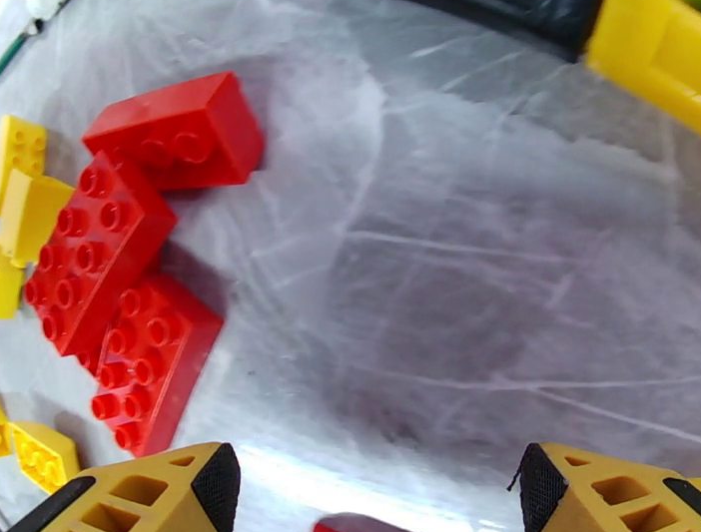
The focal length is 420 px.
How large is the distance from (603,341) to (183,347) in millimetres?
125

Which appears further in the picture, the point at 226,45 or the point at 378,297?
the point at 226,45

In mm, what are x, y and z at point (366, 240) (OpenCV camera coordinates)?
(5, -8, 125)

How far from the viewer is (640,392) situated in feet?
0.316

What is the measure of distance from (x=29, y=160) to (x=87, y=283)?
0.136 m

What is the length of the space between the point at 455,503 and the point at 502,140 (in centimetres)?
11.1

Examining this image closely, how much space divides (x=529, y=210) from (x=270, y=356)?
0.091m

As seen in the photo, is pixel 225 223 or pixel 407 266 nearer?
pixel 407 266

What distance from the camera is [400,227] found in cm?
12.2

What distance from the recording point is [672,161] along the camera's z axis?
0.315ft

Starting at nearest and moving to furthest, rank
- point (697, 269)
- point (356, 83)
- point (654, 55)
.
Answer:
1. point (654, 55)
2. point (697, 269)
3. point (356, 83)

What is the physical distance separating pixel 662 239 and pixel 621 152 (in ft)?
0.094

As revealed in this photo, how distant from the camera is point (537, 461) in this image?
0.081 metres

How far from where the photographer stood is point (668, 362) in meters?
0.094

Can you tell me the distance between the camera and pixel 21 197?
0.144 meters

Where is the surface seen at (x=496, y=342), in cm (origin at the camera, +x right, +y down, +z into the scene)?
(4.1, 2.2, 11.2)

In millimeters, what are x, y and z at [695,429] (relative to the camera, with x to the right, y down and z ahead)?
(107, 53, 88)

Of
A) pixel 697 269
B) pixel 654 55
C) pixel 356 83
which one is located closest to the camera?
pixel 654 55

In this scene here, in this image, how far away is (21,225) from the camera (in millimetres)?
145

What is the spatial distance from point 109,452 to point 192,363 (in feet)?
0.289

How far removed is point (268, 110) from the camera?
5.47 inches

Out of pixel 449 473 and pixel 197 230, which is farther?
pixel 197 230

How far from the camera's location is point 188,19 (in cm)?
15.8
